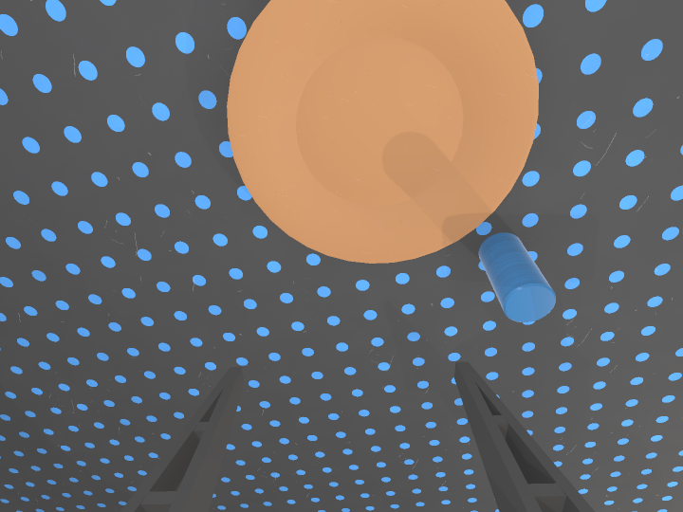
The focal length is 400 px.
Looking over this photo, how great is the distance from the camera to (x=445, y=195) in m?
0.30

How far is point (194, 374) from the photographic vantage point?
1.397 feet

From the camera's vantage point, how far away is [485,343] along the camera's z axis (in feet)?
1.27

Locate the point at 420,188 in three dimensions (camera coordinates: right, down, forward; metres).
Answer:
(0.059, -0.050, 0.298)

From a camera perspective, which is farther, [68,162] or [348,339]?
[348,339]

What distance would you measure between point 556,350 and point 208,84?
14.91 inches

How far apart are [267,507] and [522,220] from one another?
0.53 meters

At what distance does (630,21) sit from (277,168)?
0.772 ft

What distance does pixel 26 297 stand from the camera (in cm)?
37.6

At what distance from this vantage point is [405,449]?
19.17 inches

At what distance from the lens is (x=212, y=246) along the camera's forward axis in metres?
0.34

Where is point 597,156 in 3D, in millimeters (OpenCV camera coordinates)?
(180, -70, 285)

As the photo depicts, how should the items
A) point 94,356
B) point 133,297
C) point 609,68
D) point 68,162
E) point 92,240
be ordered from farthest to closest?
1. point 94,356
2. point 133,297
3. point 92,240
4. point 68,162
5. point 609,68

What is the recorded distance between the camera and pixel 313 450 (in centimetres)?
49.5

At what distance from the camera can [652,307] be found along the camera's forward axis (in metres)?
0.36

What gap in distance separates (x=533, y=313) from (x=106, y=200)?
1.081 feet

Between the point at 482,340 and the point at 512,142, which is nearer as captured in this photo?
the point at 512,142
